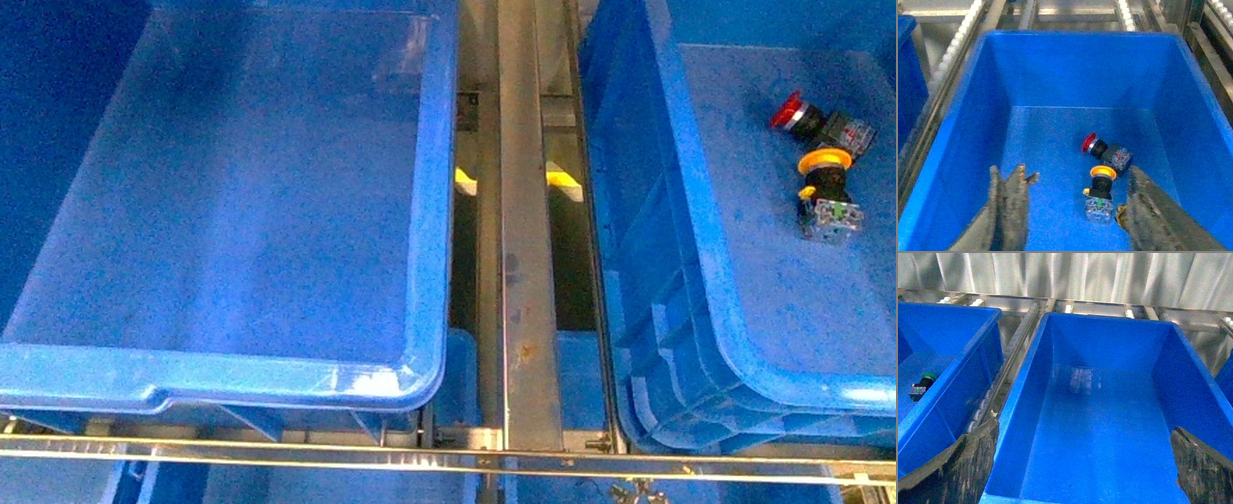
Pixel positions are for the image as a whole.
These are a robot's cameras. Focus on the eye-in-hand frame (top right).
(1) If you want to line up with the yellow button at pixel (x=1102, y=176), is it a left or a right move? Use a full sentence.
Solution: The lateral correction needed for the yellow button at pixel (x=1102, y=176) is to the right.
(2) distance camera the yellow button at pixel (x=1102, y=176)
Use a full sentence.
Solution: By my estimate, the yellow button at pixel (x=1102, y=176) is 46.6cm from the camera.
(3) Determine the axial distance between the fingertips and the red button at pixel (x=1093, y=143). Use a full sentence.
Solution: The gripper's remaining advance to be level with the red button at pixel (x=1093, y=143) is 34.5cm.
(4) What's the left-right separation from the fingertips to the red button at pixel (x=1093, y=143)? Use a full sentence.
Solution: I need to move sideways to line up with the red button at pixel (x=1093, y=143), and the move is 6.2cm right.
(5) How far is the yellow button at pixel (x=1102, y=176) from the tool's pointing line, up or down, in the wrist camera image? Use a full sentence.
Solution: The TCP, moving up or down in the tool frame to center on the yellow button at pixel (x=1102, y=176), needs to go 25.6cm down.
